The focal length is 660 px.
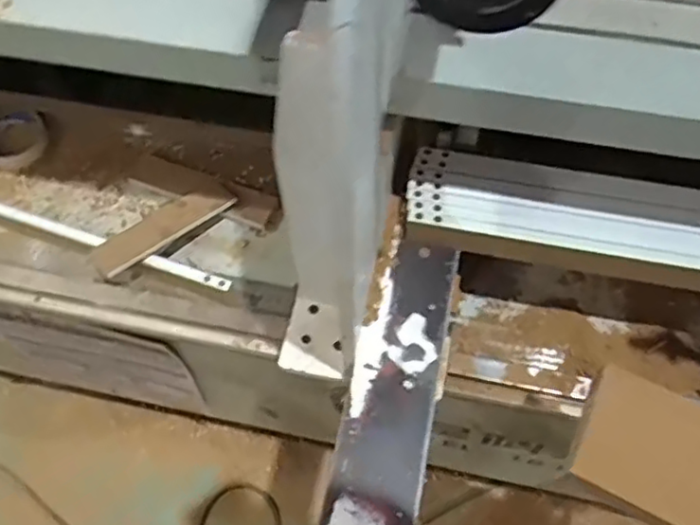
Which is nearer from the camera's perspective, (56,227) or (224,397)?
(56,227)

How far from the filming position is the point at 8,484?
1180 millimetres

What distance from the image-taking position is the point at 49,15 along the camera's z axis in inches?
22.52

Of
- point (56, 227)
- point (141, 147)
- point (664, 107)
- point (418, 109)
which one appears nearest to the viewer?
point (418, 109)

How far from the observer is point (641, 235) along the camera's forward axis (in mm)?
610

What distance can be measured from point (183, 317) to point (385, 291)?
24.3cm

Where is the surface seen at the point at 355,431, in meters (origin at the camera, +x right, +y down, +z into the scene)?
(0.005, 0.147, 0.572)

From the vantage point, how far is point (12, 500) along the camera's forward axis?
1.168m

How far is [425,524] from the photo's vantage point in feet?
3.768

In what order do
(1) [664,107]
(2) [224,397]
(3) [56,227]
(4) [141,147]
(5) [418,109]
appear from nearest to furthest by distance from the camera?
(5) [418,109]
(1) [664,107]
(3) [56,227]
(4) [141,147]
(2) [224,397]

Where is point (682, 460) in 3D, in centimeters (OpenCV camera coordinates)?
(25.8, 15.3, 51.7)

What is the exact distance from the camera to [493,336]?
2.426 feet

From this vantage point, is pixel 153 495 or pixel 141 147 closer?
pixel 141 147

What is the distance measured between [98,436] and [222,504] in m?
0.268

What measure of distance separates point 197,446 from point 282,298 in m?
0.565

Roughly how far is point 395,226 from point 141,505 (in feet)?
2.568

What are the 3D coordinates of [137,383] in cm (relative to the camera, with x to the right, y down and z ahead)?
(-33.6, 19.1, 103.6)

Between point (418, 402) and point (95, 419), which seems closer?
point (418, 402)

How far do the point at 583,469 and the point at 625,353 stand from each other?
236 mm

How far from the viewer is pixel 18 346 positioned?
99.7 centimetres

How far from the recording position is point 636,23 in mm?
544

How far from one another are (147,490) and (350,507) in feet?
2.435

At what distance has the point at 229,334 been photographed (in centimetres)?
72.8
